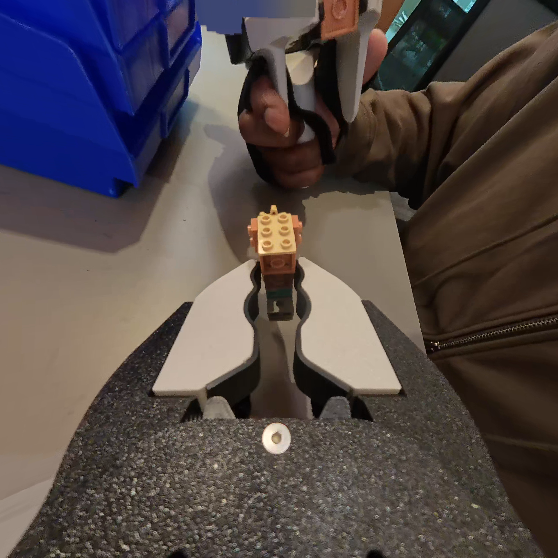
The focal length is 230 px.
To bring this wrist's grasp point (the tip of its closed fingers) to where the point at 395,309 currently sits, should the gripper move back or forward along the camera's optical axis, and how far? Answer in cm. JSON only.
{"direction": "forward", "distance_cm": 10.5}

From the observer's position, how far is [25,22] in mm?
91

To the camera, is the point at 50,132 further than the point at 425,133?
No

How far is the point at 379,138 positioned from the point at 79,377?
14.73 inches

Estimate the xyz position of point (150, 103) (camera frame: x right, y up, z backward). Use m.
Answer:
(-0.092, 0.127, -0.169)

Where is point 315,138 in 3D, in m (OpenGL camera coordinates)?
(0.030, 0.116, -0.193)

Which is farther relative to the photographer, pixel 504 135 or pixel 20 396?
pixel 504 135

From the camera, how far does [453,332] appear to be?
23.1cm

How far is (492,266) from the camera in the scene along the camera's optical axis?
21.7 centimetres

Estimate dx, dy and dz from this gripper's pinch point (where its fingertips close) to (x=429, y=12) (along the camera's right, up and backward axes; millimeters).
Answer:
(692, 1216, -933)

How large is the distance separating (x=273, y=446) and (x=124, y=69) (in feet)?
0.525

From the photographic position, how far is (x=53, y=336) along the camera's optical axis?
131 millimetres

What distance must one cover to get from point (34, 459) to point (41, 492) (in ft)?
0.046

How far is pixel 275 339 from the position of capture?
18.2 cm

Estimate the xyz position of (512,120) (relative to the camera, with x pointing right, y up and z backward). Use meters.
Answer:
(0.218, 0.148, -0.218)

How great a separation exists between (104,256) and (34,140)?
74mm

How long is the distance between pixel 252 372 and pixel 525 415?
21.9 cm

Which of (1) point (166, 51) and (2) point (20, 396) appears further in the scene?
(1) point (166, 51)

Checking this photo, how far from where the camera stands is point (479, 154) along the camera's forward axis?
244mm

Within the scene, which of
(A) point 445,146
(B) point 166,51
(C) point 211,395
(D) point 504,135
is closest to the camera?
(C) point 211,395

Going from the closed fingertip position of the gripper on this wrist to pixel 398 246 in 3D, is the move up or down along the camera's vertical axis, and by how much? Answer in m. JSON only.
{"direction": "up", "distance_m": 0.032}

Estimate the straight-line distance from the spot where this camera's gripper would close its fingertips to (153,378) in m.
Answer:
0.093

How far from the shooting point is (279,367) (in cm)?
17.4

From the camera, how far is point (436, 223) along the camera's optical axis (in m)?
0.285

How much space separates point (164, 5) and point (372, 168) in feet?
0.898

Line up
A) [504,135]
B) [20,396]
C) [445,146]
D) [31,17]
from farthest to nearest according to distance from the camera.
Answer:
1. [445,146]
2. [504,135]
3. [20,396]
4. [31,17]

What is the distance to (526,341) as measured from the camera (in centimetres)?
18.0
